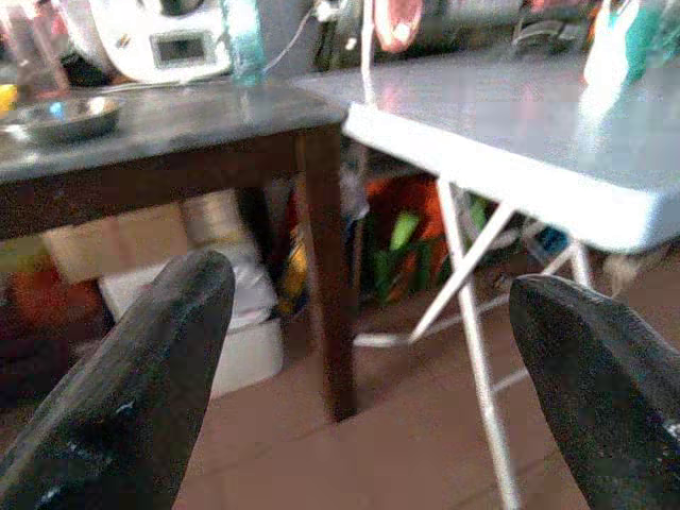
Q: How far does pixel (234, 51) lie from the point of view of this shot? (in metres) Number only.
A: 0.832
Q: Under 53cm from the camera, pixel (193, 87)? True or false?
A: false
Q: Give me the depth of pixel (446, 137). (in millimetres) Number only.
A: 467
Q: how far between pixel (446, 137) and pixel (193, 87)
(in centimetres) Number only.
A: 60.8
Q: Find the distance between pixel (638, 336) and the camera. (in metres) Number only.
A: 0.072
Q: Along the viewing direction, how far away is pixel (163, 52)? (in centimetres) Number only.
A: 87.1
